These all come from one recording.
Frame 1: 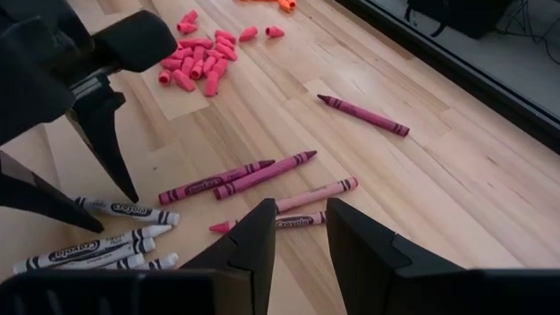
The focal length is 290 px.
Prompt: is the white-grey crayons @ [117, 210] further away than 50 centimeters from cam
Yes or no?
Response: No

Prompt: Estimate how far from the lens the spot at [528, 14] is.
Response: About 211 centimeters

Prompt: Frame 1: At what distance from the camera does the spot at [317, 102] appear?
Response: About 29 centimeters

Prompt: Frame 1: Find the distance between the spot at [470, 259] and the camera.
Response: About 20 centimeters

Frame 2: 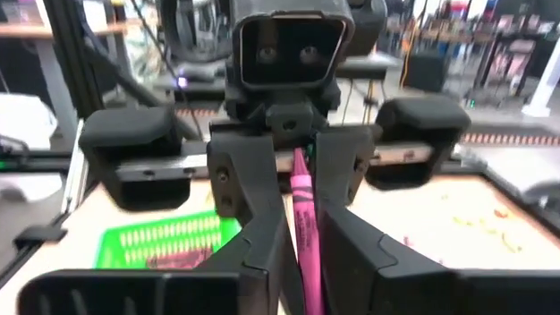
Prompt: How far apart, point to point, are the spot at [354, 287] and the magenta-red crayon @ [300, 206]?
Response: About 4 centimeters

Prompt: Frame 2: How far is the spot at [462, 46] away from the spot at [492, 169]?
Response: About 435 centimeters

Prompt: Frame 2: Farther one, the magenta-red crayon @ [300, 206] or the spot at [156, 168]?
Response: The spot at [156, 168]

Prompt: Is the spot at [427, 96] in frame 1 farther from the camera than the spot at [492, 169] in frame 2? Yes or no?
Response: No

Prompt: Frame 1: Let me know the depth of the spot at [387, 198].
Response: About 23 centimeters

